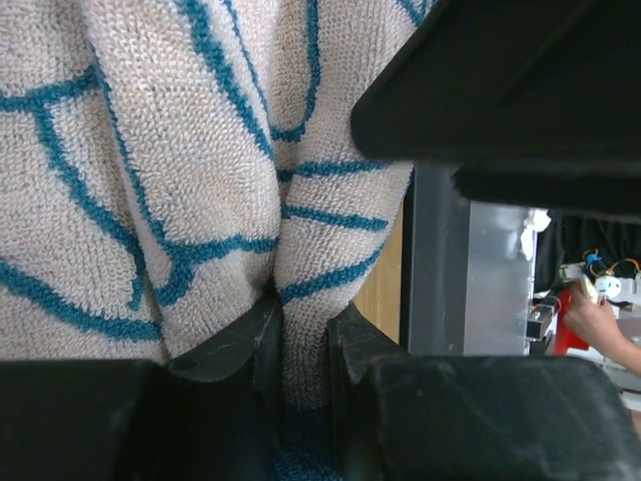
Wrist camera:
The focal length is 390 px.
At what distance from the camera does pixel [49, 271] appear?
A: 5.3 cm
B: 8.9 cm
C: 25.2 cm
D: 15.0 cm

B: 8.9 cm

is pixel [447, 421] closer than 2 cm to the camera
A: No
B: Yes

A: No

Which has the larger distance to the camera, pixel [39, 322] or pixel [294, 465]?
A: pixel [39, 322]
B: pixel [294, 465]

B: pixel [294, 465]

Find which of pixel [379, 191] and pixel [445, 285] lies farther from the camera.
A: pixel [445, 285]
B: pixel [379, 191]

A: pixel [445, 285]

Pixel [121, 158] is how far from the camera?
A: 8.5 cm
B: 14.9 cm

A: 8.5 cm

I'm wondering how far pixel [39, 322] is from pixel [294, 465].
A: 7.9 cm
B: 12.0 cm

A: 7.9 cm

